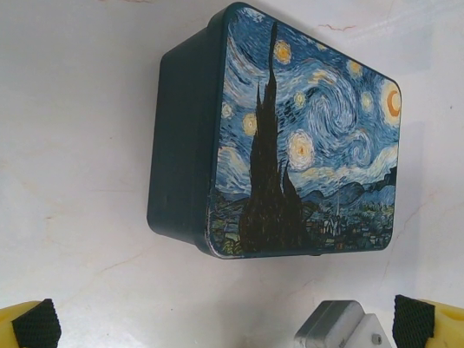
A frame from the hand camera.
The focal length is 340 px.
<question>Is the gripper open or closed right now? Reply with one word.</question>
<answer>Open</answer>
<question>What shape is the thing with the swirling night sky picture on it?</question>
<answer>It is a rectangular box with rounded corners.</answer>
<question>What's the minimum gripper opening that fits around the painted tin at 304,139? Tell me briefly.</question>
<answer>Somewhere near 12.6 cm.</answer>
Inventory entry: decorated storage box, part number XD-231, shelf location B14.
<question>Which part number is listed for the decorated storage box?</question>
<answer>XD-231</answer>
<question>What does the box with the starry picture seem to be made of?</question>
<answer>It seems to be made of painted metal, like a tin.</answer>
